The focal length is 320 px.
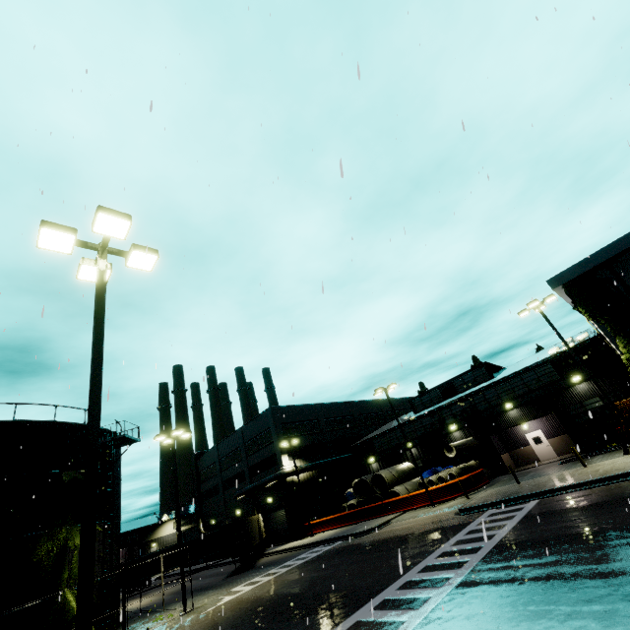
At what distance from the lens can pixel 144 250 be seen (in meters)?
8.20

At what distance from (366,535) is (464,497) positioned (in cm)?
812

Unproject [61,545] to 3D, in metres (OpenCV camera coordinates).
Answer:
(-14.32, 13.04, 17.80)

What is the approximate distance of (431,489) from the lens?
25.9 m

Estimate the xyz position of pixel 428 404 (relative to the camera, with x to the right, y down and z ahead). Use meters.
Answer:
(14.17, 11.10, 39.25)

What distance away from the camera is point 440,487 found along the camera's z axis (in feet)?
83.7

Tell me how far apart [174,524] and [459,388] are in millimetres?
66822

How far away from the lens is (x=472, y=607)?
784cm

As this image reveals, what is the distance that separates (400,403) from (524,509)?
47783 millimetres

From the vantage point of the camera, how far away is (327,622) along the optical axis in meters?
10.0

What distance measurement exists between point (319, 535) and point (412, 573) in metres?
25.3

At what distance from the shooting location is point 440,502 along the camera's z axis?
25125mm

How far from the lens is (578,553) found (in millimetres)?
8773

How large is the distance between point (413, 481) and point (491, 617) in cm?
2752

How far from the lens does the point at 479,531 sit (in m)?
14.4

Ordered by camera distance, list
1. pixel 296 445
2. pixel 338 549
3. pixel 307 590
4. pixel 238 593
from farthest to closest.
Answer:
pixel 296 445, pixel 338 549, pixel 238 593, pixel 307 590

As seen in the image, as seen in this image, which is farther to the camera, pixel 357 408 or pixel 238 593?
pixel 357 408

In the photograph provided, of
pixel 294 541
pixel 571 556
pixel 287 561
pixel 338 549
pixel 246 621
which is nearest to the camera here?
pixel 571 556

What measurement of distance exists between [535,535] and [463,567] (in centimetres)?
300

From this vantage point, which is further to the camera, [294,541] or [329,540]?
[294,541]

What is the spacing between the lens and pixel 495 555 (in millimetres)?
10742

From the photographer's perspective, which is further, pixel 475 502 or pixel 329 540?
pixel 329 540

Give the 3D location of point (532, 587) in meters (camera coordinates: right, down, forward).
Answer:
(5.40, 6.77, 7.84)
